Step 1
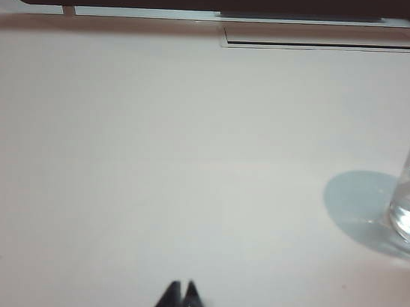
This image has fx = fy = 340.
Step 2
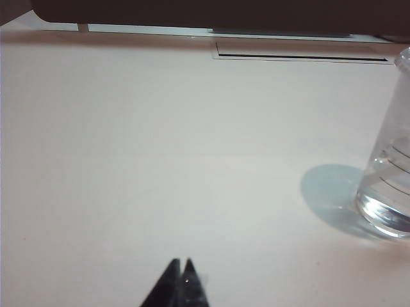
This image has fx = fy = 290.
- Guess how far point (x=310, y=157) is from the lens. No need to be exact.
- 36 centimeters
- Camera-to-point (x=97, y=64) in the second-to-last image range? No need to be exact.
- 54 centimeters
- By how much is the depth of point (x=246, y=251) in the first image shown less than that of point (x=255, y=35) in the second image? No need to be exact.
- 49 centimeters
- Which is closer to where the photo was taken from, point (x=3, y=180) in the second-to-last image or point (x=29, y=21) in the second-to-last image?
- Point (x=3, y=180) in the second-to-last image
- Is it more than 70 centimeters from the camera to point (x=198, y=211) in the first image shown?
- No
